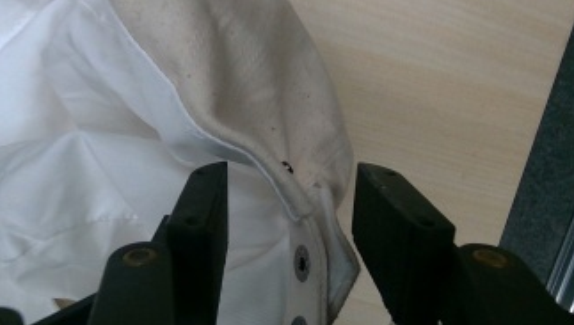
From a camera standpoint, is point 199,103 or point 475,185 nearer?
point 199,103

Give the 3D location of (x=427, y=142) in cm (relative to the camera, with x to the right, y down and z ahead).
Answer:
(6.7, -0.9, 19.1)

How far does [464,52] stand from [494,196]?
7.2cm

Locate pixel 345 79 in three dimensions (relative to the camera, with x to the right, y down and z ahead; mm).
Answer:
(27, -39, 185)

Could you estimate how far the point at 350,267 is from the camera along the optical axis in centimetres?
8.0

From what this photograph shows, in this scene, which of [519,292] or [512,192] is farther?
[512,192]

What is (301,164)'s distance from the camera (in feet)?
0.38

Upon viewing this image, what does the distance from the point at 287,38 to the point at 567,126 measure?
0.95 metres

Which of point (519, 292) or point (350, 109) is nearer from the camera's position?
point (519, 292)

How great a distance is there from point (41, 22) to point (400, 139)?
17.1 cm

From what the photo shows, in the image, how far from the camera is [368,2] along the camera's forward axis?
0.18m

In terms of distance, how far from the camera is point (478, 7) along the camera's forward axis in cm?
18.5

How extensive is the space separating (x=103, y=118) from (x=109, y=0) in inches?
2.50

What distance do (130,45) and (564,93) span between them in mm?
981

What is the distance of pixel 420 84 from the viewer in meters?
0.19

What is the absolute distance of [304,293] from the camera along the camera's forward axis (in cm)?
10.0

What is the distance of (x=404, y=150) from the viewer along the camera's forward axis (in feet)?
0.63

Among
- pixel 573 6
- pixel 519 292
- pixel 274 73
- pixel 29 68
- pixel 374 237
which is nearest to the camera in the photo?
pixel 519 292

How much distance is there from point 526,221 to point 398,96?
873 mm

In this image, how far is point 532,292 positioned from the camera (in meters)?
0.06

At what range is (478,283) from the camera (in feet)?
0.21

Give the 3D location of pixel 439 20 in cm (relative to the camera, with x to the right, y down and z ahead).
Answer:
(7.0, -6.6, 18.5)

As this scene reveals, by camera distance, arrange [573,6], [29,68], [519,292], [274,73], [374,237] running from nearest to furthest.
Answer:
[519,292] → [374,237] → [274,73] → [29,68] → [573,6]
